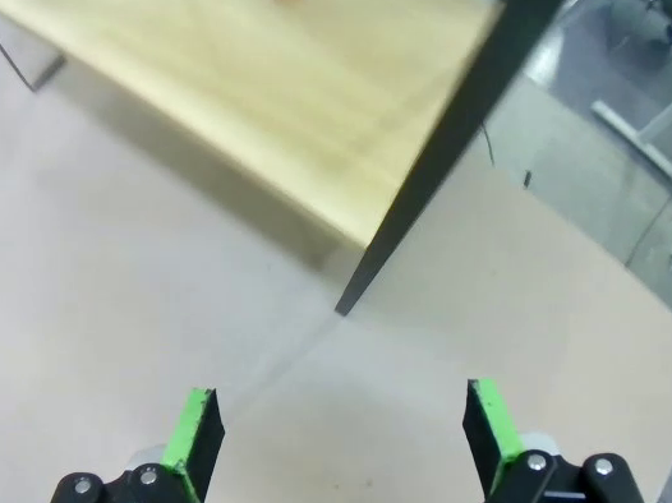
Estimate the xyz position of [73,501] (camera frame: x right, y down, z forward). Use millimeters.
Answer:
(-57, 54, 78)

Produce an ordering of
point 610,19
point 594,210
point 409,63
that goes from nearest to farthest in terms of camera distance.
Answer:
point 409,63 → point 594,210 → point 610,19

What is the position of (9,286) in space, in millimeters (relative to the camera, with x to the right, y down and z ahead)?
(-298, 31, 346)

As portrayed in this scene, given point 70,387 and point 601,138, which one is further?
point 601,138

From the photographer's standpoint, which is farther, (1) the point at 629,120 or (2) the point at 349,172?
(1) the point at 629,120

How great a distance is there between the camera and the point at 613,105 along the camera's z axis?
1563mm

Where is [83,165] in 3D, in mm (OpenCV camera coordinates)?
(-238, -83, 385)

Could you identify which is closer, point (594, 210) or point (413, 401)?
point (413, 401)

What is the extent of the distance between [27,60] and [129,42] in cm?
30.2

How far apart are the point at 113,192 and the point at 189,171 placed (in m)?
0.074

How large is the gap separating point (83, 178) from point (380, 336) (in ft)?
1.000

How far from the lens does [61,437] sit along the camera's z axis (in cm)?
31.8

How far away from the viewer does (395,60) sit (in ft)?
0.823

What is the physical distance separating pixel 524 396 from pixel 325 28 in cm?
33.2

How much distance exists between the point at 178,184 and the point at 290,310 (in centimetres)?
15.1

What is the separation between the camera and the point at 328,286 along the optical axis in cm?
37.8

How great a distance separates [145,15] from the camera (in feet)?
0.802

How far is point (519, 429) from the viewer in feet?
1.182

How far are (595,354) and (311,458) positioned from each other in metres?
0.282

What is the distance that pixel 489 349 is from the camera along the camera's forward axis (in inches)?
14.86

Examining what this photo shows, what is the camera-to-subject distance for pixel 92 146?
39.1cm

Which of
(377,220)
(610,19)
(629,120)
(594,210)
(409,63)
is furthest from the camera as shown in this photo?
(610,19)

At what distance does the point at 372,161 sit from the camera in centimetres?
23.1
